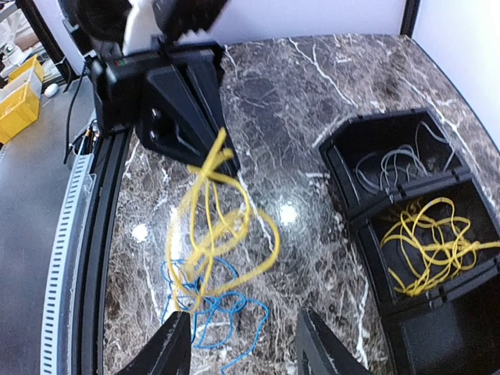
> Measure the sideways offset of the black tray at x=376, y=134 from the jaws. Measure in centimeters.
Right by 19 centimeters.
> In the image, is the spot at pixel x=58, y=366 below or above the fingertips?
Below.
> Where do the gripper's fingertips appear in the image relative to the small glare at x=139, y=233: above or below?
Below.
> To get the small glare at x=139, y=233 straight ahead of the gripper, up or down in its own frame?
Down.
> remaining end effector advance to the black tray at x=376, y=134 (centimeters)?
29 centimeters.
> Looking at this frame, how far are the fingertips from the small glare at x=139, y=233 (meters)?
0.31 meters.
